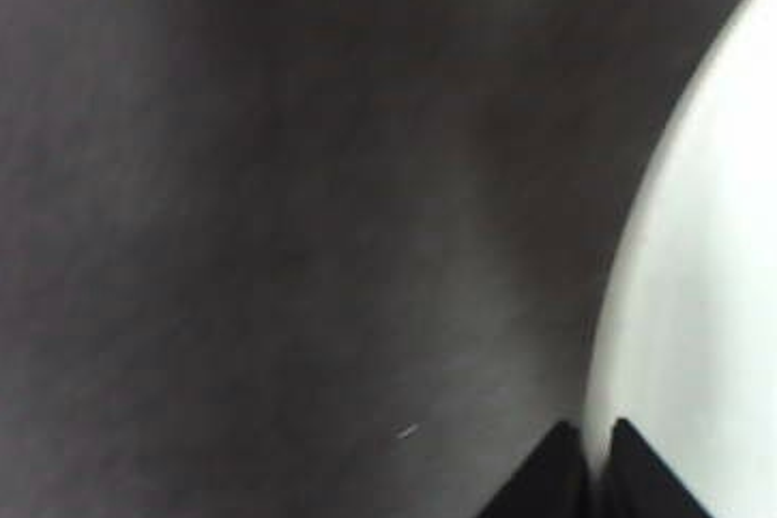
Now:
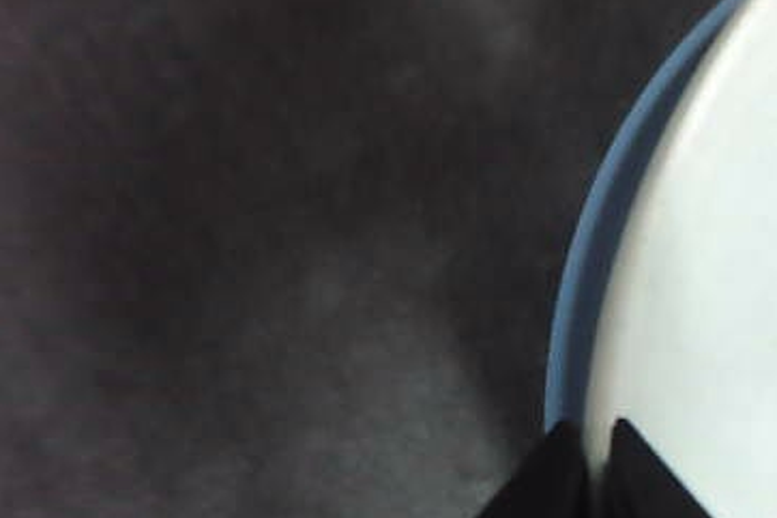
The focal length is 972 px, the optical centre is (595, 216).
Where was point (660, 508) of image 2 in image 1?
on the gripper
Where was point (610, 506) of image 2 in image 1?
on the gripper
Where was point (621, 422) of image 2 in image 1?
on the gripper
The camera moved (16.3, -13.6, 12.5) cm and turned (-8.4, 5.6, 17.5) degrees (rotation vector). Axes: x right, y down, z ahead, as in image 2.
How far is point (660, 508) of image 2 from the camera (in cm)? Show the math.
Same point in image 1: it moves with the camera, so can't triangulate
Depth ~ 9.8 cm
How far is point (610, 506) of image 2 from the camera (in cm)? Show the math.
Same point in image 1: it moves with the camera, so can't triangulate
Depth ~ 10.4 cm
